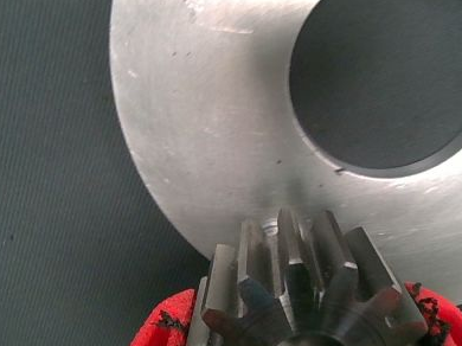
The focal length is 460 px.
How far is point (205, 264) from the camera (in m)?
0.136
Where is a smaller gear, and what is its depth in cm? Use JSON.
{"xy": [307, 330], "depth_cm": 7.5}
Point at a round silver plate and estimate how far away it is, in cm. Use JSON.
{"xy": [207, 19], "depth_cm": 10.5}
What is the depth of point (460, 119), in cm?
11.7
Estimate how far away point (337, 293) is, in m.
0.074
